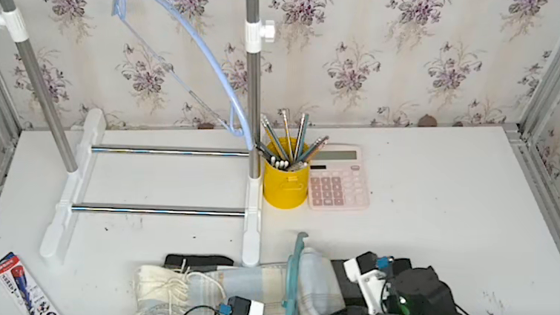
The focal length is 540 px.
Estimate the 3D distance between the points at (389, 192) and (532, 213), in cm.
28.7
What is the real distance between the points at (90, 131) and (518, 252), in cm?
90.6
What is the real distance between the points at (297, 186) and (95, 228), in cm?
40.4
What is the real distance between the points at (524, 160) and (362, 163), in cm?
37.7
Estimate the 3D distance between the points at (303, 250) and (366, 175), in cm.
32.0
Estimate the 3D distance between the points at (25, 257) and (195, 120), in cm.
47.3
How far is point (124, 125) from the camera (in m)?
1.263
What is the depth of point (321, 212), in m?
1.087
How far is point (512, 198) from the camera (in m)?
1.119
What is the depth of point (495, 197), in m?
1.114
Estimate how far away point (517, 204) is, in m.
1.112
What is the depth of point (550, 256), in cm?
102.8
